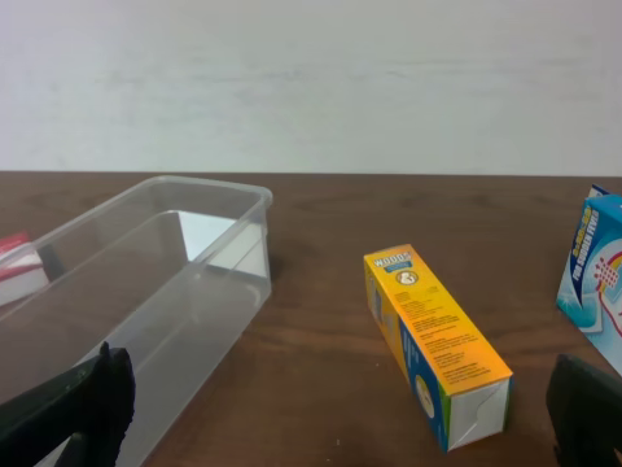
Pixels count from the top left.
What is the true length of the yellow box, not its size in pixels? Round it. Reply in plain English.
Physically, the yellow box is about 15 cm in length.
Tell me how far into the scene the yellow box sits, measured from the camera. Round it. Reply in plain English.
Measured from the camera, the yellow box is 23 cm away.
